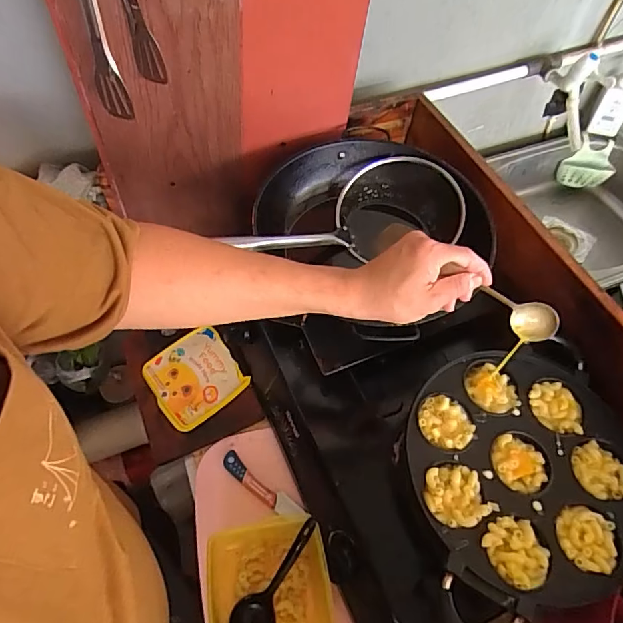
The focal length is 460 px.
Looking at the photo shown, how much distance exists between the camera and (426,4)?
0.767 metres

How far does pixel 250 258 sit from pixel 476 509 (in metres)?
0.377

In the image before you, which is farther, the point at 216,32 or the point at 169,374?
the point at 169,374

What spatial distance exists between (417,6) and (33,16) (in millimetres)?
599

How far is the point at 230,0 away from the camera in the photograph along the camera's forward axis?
52.2 cm

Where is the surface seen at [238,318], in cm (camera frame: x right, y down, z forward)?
(-7.4, 0.5, 45.9)

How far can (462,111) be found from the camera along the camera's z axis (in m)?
1.025

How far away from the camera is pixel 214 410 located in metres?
0.738

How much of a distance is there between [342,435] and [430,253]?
509 millimetres

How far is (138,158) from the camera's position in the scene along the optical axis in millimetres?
661

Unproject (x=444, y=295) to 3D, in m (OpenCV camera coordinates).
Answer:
(0.123, -0.017, 0.442)

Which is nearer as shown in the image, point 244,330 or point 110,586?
point 110,586

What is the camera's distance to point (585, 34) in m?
0.943

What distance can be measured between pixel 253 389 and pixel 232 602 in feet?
0.932

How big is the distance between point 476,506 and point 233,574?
0.329m

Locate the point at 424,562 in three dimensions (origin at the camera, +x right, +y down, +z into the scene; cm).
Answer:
(13.7, 30.7, 60.7)

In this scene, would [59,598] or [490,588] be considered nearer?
[59,598]

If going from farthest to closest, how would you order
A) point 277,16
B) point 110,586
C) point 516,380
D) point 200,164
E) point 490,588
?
point 200,164, point 516,380, point 277,16, point 490,588, point 110,586

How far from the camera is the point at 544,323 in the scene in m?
0.513

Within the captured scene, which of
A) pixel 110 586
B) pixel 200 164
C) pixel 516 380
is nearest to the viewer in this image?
pixel 110 586

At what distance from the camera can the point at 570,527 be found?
1.802 ft

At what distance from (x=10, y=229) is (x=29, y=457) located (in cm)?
13.3

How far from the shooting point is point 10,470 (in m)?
0.236
